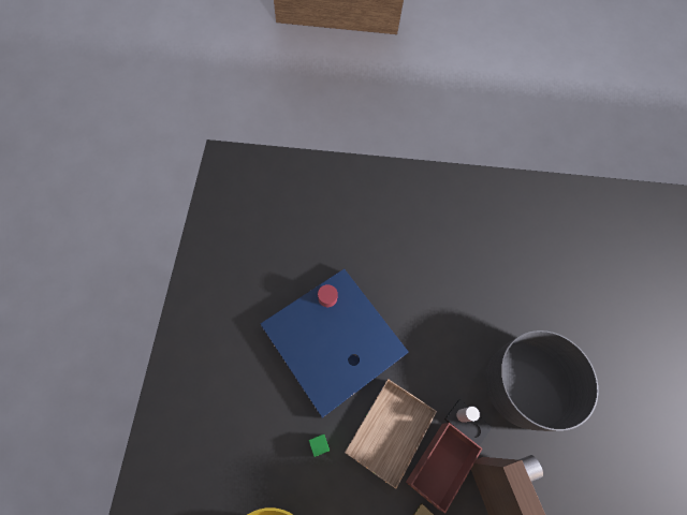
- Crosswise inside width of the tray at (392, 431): 0.100 m
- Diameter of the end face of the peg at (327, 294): 0.038 m
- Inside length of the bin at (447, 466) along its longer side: 0.116 m
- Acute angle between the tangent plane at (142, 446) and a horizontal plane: 0°
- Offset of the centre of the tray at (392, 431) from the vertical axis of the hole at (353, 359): 0.142 m
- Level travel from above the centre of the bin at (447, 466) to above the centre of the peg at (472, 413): 0.094 m
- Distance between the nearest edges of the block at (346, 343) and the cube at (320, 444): 0.027 m
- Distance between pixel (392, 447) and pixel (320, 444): 0.132 m
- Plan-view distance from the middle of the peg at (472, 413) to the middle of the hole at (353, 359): 0.223 m
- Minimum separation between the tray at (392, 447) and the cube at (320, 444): 0.027 m
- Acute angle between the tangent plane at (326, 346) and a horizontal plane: 0°
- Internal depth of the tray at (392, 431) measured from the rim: 0.018 m
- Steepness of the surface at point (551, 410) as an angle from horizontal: 0°
